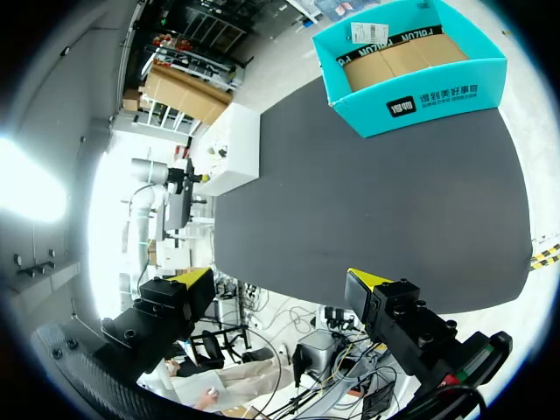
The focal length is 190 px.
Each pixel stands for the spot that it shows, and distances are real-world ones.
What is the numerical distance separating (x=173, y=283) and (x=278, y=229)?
0.51 m

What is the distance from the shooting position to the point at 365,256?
0.37 meters

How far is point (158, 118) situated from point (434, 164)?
18.050 feet

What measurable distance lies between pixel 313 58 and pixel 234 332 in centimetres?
352.2

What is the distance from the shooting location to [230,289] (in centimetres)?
198.7

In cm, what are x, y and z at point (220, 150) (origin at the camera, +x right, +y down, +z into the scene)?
(-27.9, -26.0, 79.8)

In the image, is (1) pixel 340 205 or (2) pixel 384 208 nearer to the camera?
(2) pixel 384 208

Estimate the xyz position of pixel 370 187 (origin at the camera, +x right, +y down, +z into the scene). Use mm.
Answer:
(200, -42, 381)

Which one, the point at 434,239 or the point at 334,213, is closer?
the point at 434,239

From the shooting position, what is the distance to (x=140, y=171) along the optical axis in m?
0.58

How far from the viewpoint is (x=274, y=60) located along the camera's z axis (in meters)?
2.18

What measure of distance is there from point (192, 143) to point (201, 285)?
532.7 centimetres

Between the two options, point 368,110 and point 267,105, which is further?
point 267,105

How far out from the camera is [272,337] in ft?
5.10

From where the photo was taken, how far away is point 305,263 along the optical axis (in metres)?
0.49

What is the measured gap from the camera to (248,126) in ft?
2.23

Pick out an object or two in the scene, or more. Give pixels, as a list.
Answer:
- teal box (437, 96)

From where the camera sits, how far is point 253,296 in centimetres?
178.6
